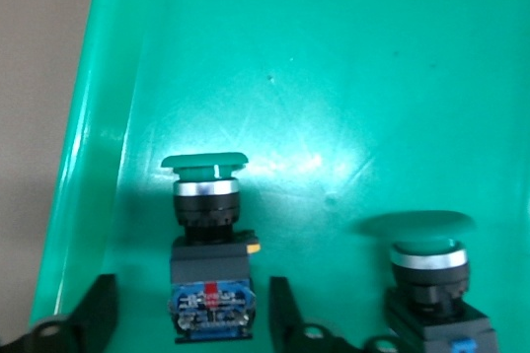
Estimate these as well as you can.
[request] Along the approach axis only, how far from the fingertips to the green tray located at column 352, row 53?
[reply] 4.3 centimetres
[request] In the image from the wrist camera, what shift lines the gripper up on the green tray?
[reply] 7.9 centimetres right, 10.8 centimetres up
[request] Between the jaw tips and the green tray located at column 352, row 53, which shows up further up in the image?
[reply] the green tray located at column 352, row 53
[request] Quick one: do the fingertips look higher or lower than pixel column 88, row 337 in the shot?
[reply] higher
